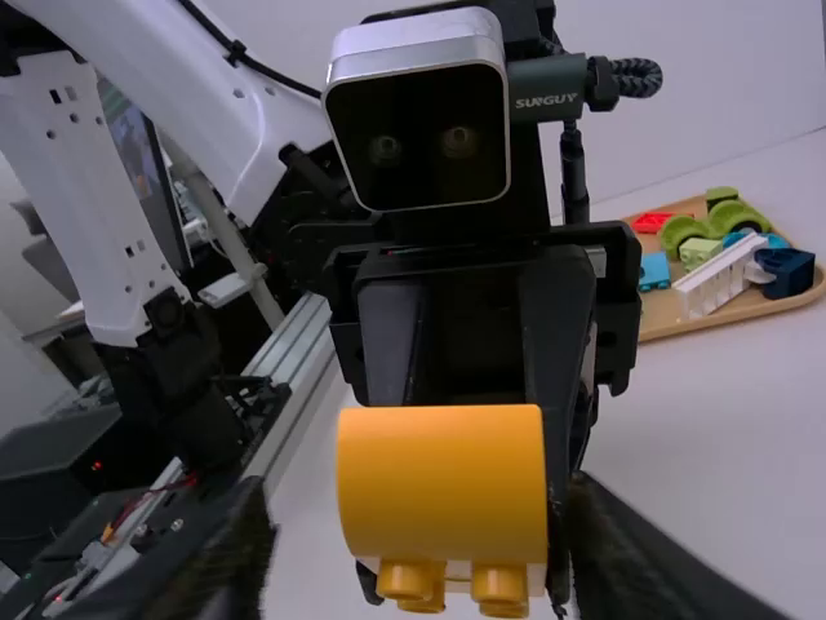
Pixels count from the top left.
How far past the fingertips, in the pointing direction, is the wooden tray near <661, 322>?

0.331 m

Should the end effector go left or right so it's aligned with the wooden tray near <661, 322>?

right

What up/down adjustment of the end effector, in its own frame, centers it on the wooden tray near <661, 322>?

down: 0.128 m

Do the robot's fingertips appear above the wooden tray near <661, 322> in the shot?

no

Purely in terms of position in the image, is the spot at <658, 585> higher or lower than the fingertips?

lower

